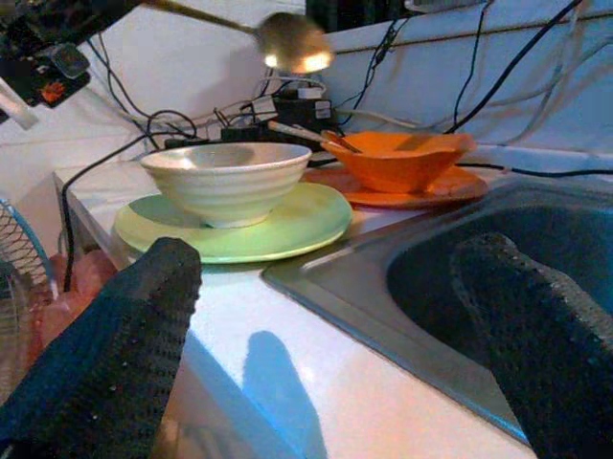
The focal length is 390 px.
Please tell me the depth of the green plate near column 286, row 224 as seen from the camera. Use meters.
~0.350 m.
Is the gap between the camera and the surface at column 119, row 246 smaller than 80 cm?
Yes.
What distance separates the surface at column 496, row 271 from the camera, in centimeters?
~8.2 cm.
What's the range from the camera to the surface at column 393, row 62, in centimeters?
~68.5 cm.
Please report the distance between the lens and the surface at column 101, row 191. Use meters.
~0.551 m.
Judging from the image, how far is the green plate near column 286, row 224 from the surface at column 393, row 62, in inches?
~18.6 in.
